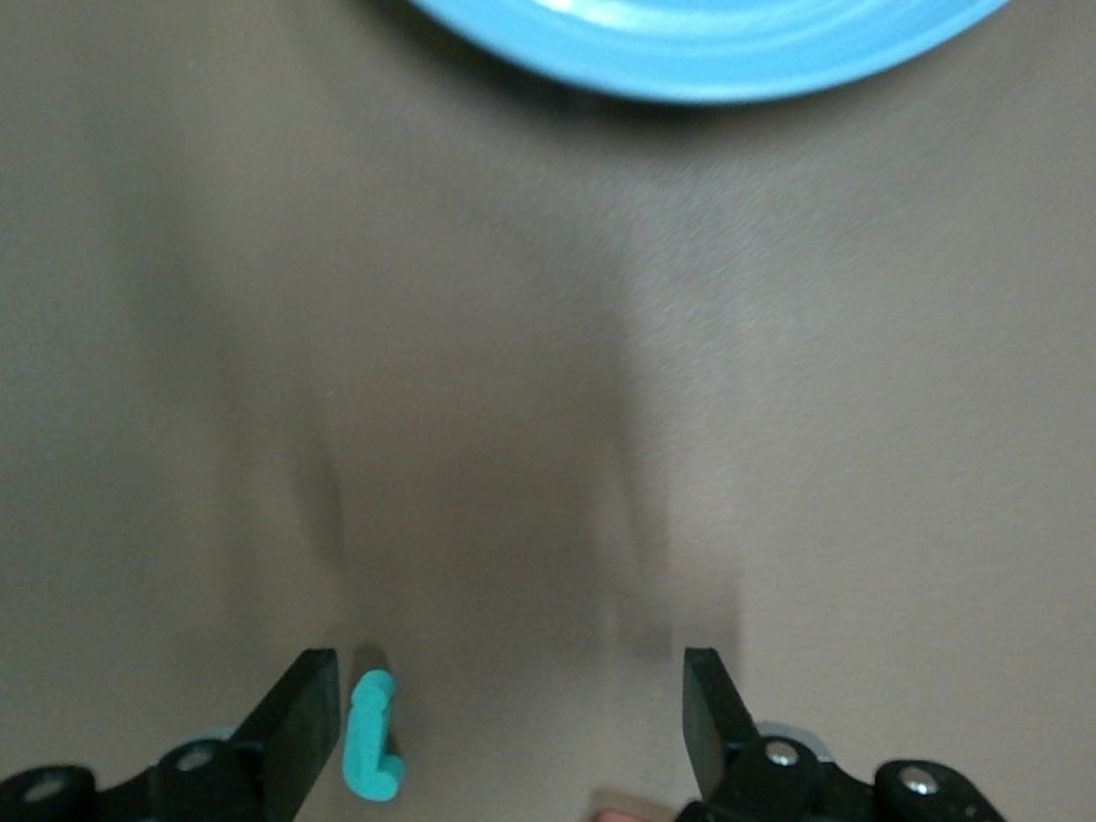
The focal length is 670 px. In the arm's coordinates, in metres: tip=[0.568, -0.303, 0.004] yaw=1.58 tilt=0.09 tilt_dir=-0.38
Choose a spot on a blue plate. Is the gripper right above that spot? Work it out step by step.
Blue plate: at (644, 50)
Spot straight below the gripper: (516, 644)
Error right in the image ≈ 0.032 m
Error up in the image ≈ 0.142 m
Image right, in the arm's axes = (cos(yaw), sin(yaw)) = (cos(1.58), sin(1.58)) = (-0.009, 1.000)
Image up, in the arm's axes = (-sin(yaw), cos(yaw)) = (-1.000, -0.009)
Move = error right × image right + error up × image up = 0.032 × (-0.009, 1.000) + 0.142 × (-1.000, -0.009) = (-0.142, 0.031) m
Target = tip + move = (0.568, -0.303) + (-0.142, 0.031) = (0.426, -0.272) m
Length of the move = √((-0.142)² + 0.031²) = 0.145 m
Lined up (within 0.02 m)? 0.145 ≥ 0.02, so no
